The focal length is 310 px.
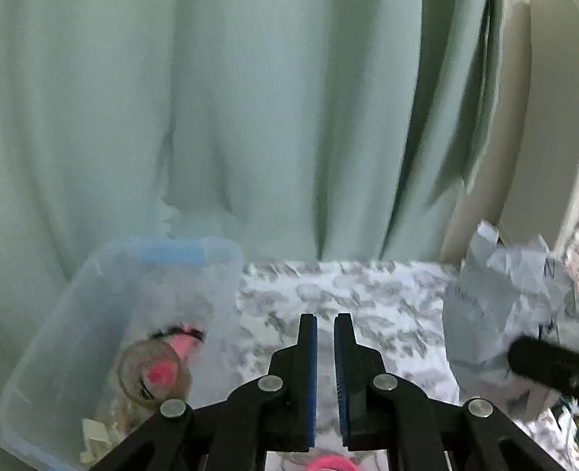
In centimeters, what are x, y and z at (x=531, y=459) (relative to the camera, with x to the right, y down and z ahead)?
(5.4, 5.2, 4.0)

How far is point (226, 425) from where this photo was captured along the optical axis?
0.066 m

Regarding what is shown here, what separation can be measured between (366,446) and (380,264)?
1.784 ft

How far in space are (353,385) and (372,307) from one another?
1.433ft

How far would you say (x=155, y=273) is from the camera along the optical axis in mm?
481

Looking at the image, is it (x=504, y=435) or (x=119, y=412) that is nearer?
(x=504, y=435)

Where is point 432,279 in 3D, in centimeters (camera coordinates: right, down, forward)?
(27.5, 8.5, 55.2)

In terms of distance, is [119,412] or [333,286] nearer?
[119,412]

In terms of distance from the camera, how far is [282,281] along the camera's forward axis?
0.550 metres

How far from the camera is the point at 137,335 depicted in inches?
17.26

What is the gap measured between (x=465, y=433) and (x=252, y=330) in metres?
0.422

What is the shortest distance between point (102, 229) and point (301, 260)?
36.4cm

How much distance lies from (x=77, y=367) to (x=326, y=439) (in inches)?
14.28

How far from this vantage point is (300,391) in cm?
8.4

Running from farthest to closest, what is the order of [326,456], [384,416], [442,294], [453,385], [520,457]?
1. [442,294]
2. [453,385]
3. [326,456]
4. [384,416]
5. [520,457]

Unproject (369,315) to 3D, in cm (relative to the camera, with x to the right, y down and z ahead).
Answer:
(12.8, 13.0, 48.3)

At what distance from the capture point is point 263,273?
0.566 meters

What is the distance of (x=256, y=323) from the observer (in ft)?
1.542

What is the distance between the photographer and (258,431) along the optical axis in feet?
0.216

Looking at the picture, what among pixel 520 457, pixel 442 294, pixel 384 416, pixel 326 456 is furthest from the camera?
pixel 442 294

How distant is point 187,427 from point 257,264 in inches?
20.45

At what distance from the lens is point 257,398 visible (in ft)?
0.252
